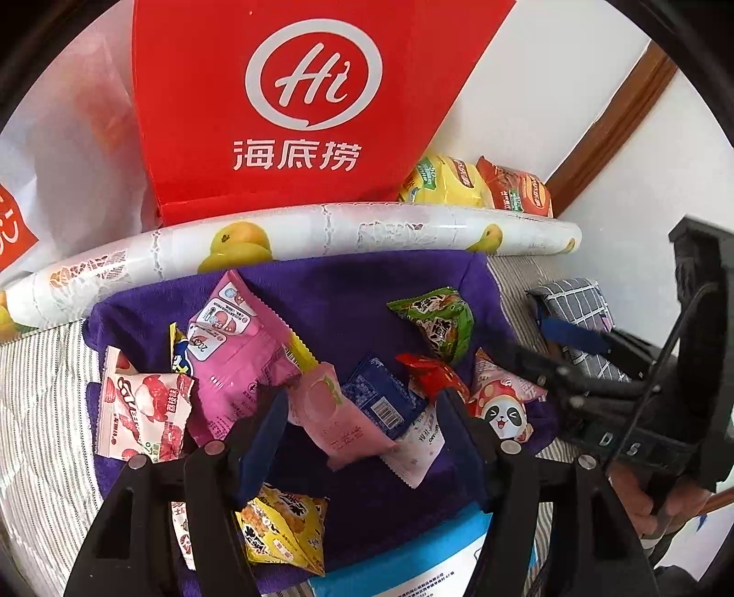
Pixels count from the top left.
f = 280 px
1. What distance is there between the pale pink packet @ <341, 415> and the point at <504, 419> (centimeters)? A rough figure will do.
approx. 12 cm
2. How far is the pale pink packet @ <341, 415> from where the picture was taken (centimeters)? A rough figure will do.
approx. 15 cm
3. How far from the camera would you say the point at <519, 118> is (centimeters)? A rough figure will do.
approx. 31 cm
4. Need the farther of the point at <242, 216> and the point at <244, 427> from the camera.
the point at <242, 216>
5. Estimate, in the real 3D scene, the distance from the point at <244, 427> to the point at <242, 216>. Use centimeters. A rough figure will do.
approx. 14 cm
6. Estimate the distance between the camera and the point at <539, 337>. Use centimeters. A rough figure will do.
approx. 31 cm
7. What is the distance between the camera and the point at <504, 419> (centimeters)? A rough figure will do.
approx. 18 cm
